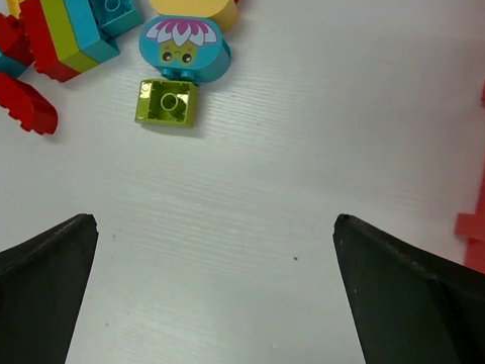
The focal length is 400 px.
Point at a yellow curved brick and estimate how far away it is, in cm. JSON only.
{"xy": [217, 7], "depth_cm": 27.7}
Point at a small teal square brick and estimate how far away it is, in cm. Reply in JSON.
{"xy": [113, 2], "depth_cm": 31.3}
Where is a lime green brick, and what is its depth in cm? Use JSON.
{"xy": [69, 54], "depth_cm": 30.3}
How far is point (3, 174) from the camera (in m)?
0.345
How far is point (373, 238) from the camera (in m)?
0.114
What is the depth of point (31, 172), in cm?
33.8
